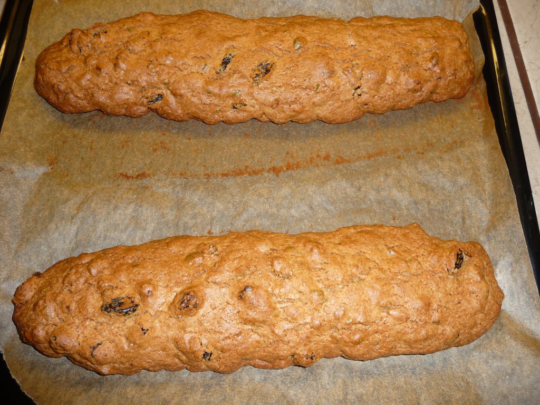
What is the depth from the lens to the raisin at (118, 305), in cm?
24.6
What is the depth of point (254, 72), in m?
0.307
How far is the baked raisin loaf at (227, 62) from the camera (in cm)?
32.4
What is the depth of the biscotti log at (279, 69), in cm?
32.4
